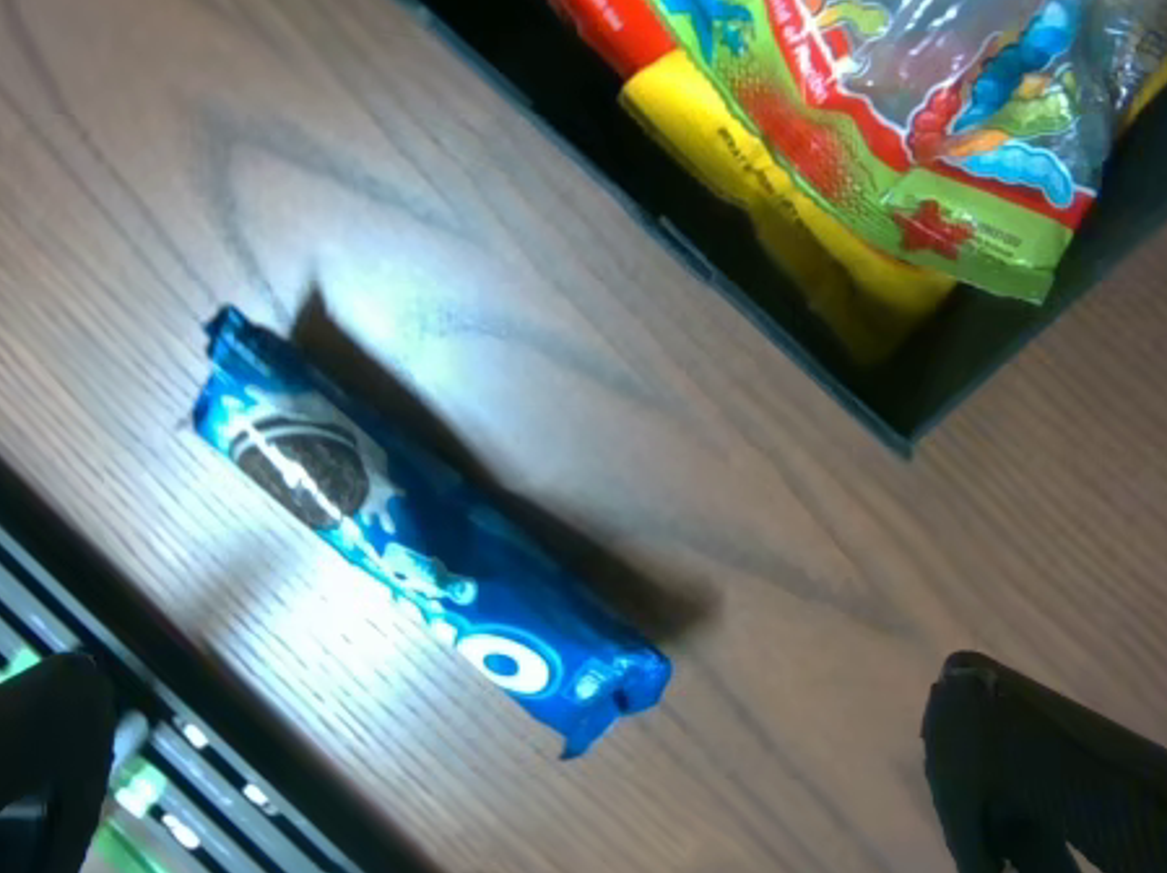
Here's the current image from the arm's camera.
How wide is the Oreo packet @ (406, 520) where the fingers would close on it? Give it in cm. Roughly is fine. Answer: The Oreo packet @ (406, 520): about 5 centimetres.
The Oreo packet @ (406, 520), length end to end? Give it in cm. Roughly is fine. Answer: around 18 centimetres
